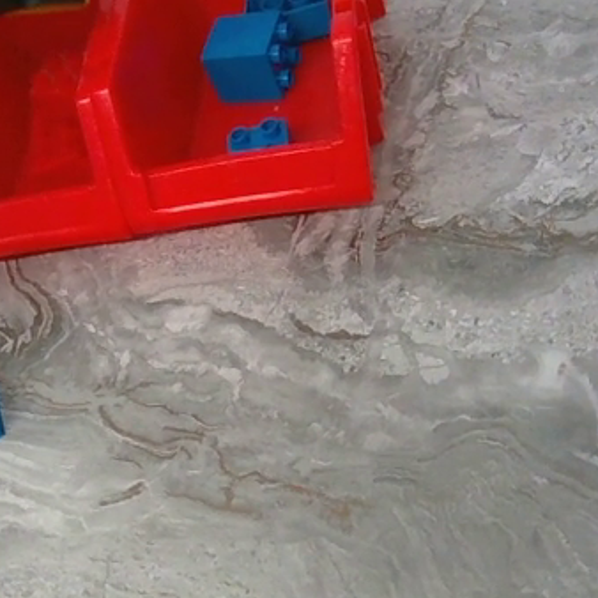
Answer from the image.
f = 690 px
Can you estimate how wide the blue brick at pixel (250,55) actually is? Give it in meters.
0.053 m.
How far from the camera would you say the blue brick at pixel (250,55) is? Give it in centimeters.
35.4 cm.
